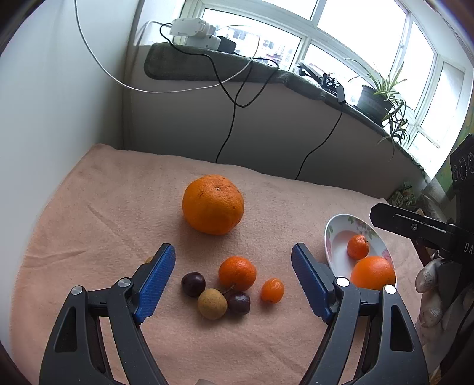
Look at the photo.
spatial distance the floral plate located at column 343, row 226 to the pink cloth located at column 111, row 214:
33.8cm
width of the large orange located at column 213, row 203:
6.8cm
